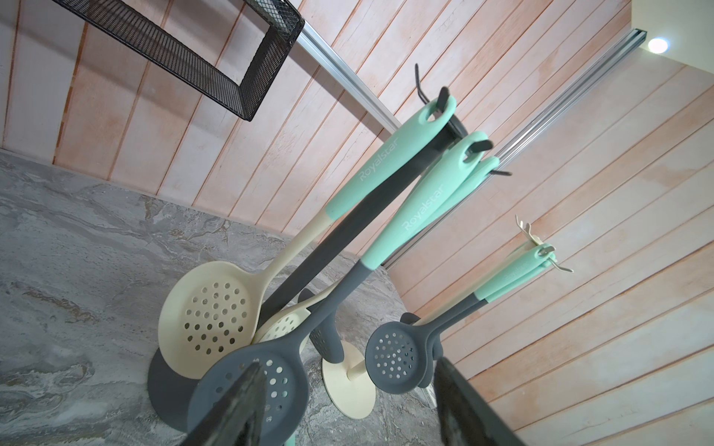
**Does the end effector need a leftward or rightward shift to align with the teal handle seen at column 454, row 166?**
That's right.

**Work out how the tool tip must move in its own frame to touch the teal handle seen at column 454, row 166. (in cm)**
Using the gripper's own axes, the move from the fingertips to the teal handle seen at column 454, row 166 is 6.3 cm right, 5.1 cm up and 8.9 cm forward.

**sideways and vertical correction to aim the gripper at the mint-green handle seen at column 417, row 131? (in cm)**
The offset is 4.1 cm right and 6.9 cm up.

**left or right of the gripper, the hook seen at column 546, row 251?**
I'm going with right.

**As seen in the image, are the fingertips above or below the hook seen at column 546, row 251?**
In the image, the fingertips are below the hook seen at column 546, row 251.

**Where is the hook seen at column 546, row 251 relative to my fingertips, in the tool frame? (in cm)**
Using the gripper's own axes, the move from the fingertips to the hook seen at column 546, row 251 is 24.9 cm right, 8.0 cm down and 20.7 cm forward.

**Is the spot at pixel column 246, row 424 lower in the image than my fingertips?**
Yes.

